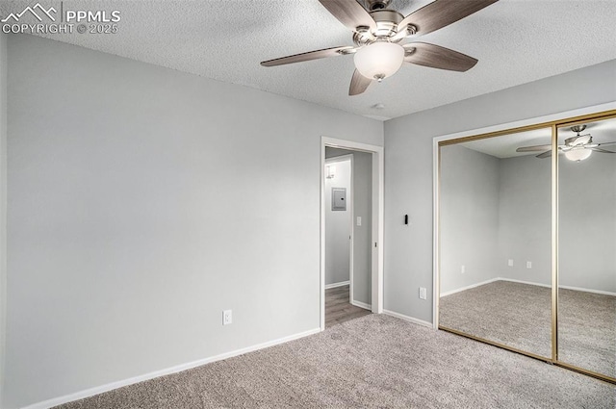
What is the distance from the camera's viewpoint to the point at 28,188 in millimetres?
2072

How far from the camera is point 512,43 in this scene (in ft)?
7.31

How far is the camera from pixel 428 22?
1.53m

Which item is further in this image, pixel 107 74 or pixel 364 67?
pixel 107 74

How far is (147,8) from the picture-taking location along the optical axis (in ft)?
6.04

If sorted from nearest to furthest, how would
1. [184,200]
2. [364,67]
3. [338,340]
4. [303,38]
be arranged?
[364,67] < [303,38] < [184,200] < [338,340]

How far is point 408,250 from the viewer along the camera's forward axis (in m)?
3.86

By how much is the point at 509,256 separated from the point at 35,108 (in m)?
3.99

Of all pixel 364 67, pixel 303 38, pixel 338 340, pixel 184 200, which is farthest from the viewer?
pixel 338 340

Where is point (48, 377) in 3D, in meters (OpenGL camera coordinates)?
(-1.70, -1.14, -2.13)

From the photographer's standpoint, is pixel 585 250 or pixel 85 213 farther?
pixel 585 250

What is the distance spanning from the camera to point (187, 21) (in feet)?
6.49

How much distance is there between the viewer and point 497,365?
273cm

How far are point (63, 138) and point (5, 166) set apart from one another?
1.16 ft

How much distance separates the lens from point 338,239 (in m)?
5.67

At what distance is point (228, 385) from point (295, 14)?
2569 mm

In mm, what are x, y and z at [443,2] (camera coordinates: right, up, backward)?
(573, 856, -1372)

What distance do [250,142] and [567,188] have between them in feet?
9.17

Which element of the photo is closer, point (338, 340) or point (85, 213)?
point (85, 213)

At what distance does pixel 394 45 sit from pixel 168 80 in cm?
186

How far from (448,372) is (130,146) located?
3.04 metres

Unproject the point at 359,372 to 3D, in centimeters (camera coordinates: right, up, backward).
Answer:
(41, -135, -260)

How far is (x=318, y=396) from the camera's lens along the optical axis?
2.28 m
